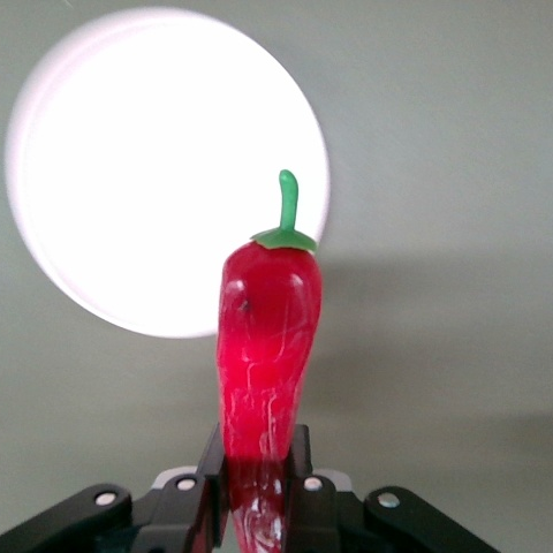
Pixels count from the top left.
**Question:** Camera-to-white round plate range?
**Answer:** It's 11.6 inches away.

